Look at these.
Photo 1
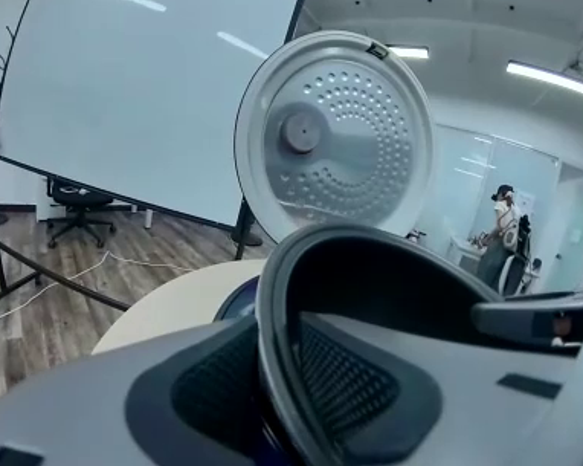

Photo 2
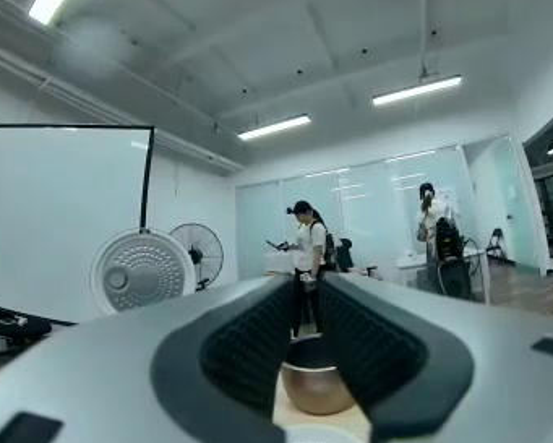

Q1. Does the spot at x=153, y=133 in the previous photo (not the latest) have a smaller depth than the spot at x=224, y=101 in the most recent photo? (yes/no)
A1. yes

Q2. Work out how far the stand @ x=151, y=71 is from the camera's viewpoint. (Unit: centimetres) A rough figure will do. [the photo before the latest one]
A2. roughly 49 centimeters

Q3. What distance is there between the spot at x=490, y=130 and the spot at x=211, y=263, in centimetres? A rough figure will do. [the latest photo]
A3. roughly 475 centimeters

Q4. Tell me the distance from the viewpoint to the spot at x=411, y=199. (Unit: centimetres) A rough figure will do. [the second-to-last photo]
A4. roughly 29 centimeters

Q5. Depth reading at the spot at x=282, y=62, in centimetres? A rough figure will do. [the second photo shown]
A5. roughly 315 centimeters

